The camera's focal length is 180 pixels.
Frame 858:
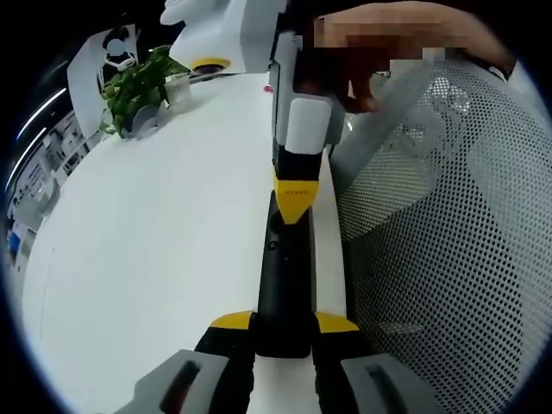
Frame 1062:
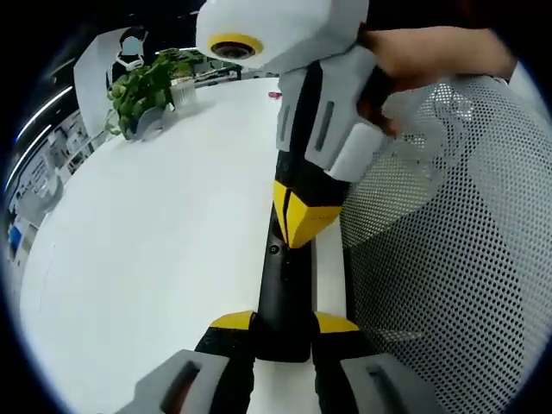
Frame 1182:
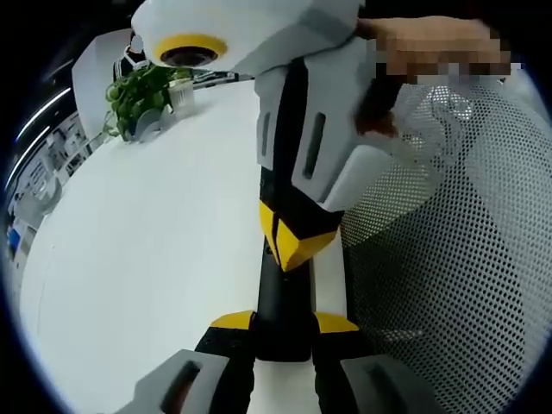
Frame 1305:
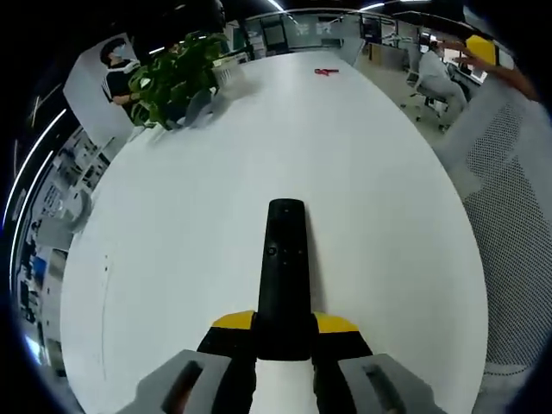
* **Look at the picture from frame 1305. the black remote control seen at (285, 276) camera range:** 121 mm
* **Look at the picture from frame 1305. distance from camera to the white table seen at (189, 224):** 225 mm
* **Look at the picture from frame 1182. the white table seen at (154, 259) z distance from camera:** 155 mm
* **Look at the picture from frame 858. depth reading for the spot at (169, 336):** 109 mm
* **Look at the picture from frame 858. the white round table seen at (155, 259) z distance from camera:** 153 mm
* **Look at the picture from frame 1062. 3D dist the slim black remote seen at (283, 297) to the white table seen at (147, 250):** 161 mm
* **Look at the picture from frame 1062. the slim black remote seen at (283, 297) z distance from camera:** 122 mm
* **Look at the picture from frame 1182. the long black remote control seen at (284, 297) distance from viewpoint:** 111 mm
